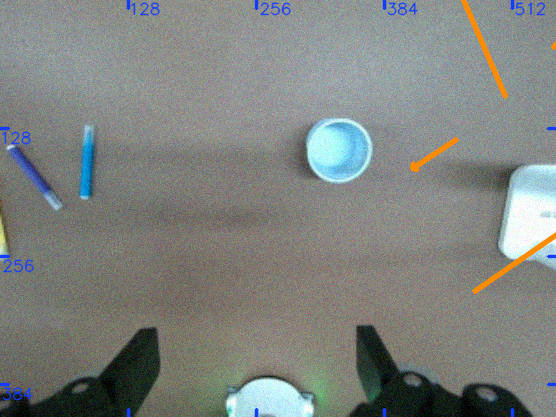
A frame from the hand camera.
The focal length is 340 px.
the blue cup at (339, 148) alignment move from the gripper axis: right: 0.11 meters, up: 0.11 meters
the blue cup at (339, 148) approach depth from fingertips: 0.41 meters
